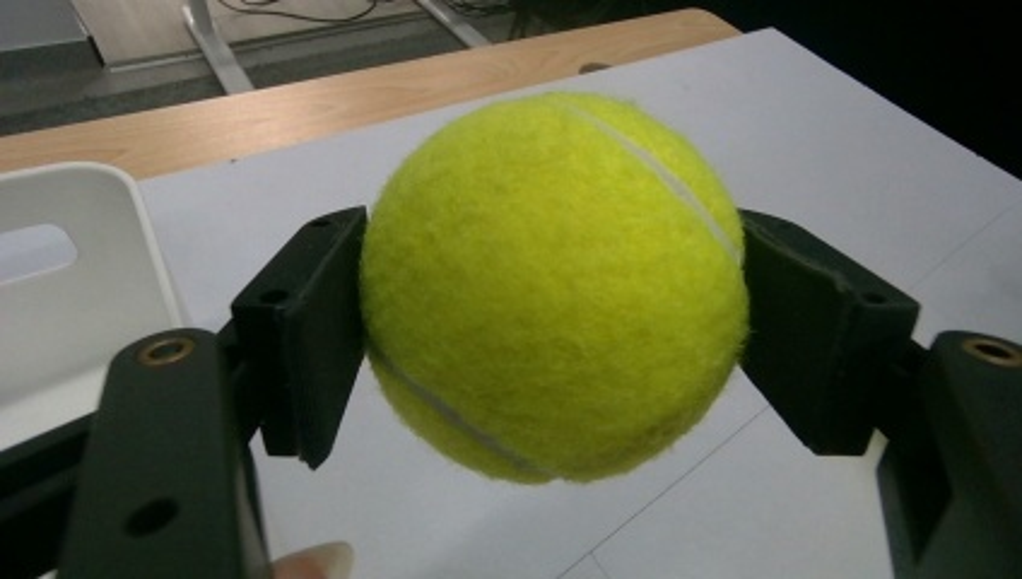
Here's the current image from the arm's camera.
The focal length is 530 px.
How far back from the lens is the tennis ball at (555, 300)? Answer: roughly 76 mm
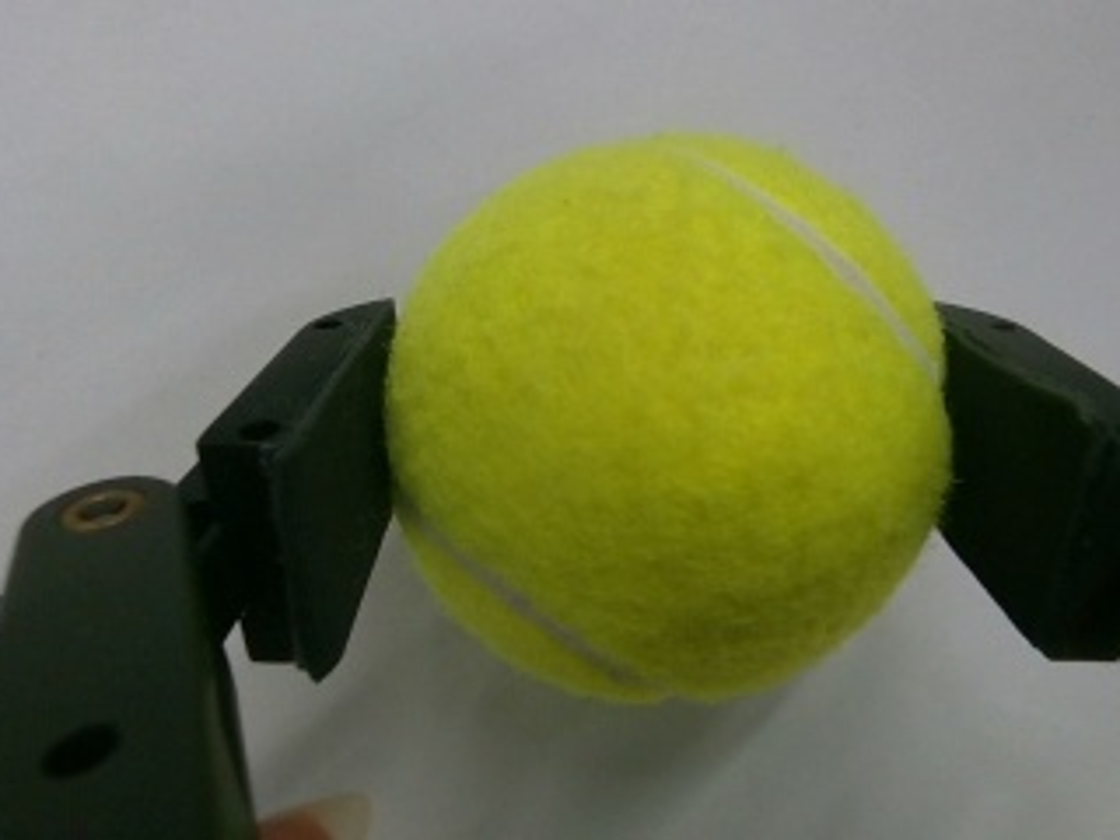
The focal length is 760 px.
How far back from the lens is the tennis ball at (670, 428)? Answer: roughly 74 mm
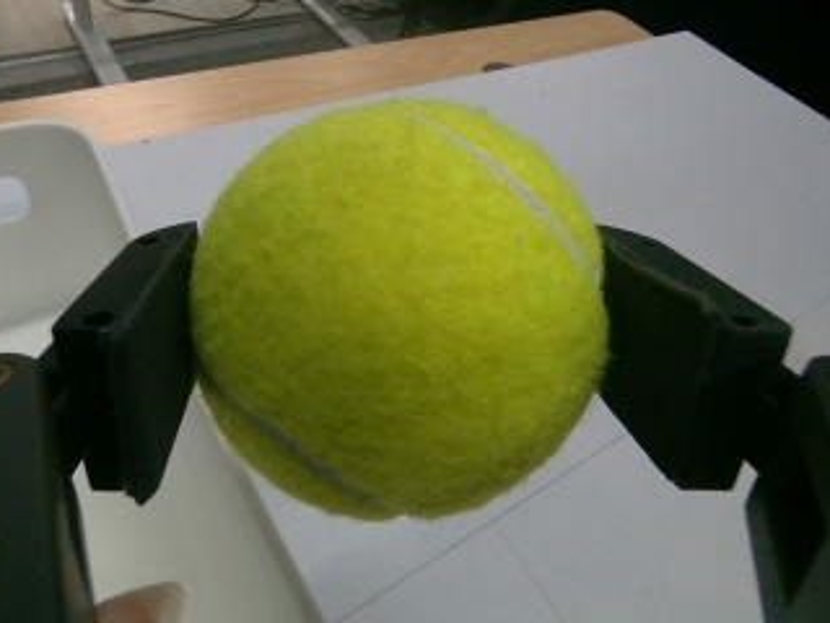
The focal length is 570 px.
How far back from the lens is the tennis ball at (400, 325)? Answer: roughly 76 mm
